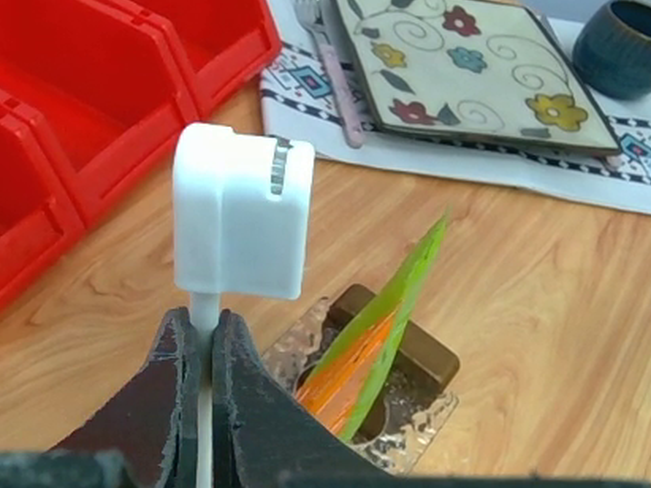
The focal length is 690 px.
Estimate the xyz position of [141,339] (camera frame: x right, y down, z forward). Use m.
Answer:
(-0.099, 0.052, 0.357)

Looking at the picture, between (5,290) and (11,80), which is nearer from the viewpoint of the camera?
(5,290)

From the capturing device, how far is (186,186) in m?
0.10

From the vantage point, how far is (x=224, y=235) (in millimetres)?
107

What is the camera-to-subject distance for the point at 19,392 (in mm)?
316

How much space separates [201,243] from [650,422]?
0.40 m

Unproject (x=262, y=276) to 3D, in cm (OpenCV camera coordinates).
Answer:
(-1.1, 0.5, 11.3)

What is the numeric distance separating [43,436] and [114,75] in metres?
0.24

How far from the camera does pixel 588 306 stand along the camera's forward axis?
482mm

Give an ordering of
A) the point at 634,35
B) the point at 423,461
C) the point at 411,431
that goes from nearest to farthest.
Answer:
the point at 411,431 < the point at 423,461 < the point at 634,35

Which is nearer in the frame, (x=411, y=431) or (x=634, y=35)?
(x=411, y=431)

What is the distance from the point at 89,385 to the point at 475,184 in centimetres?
32.6

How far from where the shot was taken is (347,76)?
0.57 meters

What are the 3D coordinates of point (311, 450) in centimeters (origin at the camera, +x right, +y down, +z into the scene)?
(-0.2, 2.4, 7.9)

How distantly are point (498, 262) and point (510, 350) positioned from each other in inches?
2.83

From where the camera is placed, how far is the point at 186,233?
10.7 centimetres

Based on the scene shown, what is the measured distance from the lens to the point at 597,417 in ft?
1.39

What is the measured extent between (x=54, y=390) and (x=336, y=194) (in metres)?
0.24

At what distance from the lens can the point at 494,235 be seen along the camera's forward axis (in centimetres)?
50.2

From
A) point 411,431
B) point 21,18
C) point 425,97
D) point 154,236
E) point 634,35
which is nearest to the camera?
point 411,431

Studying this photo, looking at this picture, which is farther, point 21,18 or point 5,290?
point 21,18

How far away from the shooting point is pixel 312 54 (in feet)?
1.89

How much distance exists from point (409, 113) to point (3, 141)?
31.4 cm
